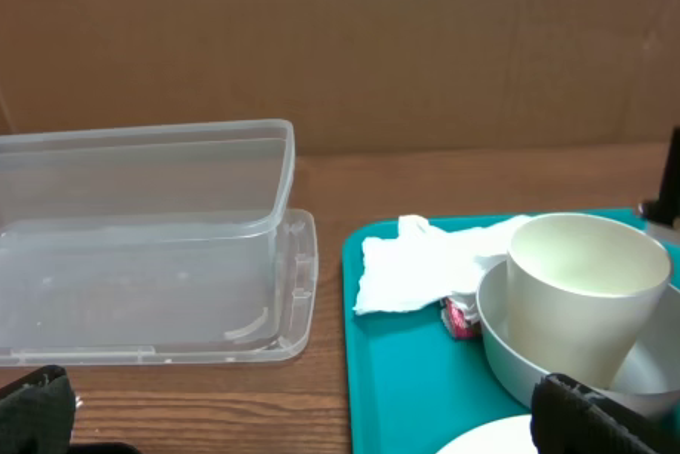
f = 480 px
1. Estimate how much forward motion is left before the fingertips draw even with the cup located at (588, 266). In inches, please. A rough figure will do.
6
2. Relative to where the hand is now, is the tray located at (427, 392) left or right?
right
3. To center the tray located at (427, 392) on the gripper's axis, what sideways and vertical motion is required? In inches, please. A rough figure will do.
right: 3, down: 6
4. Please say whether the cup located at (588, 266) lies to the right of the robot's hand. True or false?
True
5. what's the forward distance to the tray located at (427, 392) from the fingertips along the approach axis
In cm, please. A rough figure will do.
14
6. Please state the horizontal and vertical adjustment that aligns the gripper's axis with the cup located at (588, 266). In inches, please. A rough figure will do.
right: 6, down: 3
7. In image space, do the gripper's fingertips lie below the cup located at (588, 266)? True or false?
True
